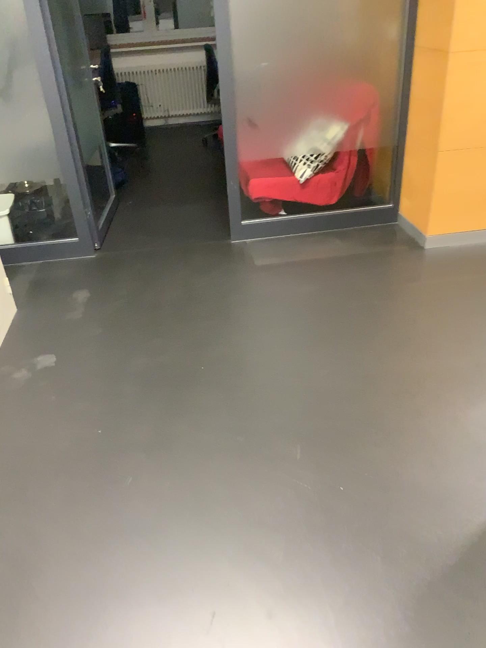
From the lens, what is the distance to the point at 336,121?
131 inches

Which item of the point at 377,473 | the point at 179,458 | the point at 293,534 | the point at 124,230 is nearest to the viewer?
the point at 293,534

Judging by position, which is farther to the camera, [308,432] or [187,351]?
[187,351]

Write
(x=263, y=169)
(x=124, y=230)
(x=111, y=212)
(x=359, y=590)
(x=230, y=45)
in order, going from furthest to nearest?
(x=111, y=212), (x=124, y=230), (x=263, y=169), (x=230, y=45), (x=359, y=590)

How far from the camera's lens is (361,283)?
9.65 feet

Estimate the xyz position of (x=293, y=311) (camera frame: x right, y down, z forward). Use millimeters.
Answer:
(263, -28, 2727)

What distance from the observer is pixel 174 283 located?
308 centimetres

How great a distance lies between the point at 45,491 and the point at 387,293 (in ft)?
6.19

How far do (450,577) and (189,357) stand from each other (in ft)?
4.51

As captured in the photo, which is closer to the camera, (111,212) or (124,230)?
(124,230)

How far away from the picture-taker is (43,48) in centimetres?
285

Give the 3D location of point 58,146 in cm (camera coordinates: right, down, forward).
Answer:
(-108, -100, 315)

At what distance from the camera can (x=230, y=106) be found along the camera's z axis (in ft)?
10.3

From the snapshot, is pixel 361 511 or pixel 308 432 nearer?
pixel 361 511

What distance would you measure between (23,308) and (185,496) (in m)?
1.67

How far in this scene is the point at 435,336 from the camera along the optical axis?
8.03 feet

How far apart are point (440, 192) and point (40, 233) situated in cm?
256

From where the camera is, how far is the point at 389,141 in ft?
11.4

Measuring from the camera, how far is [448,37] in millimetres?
2824

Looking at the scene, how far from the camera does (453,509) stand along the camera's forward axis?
1.64 m

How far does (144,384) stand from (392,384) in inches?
40.6

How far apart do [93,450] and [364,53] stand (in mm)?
2654

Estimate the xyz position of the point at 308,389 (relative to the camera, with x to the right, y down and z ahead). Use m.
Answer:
(0.27, 0.30, 2.19)
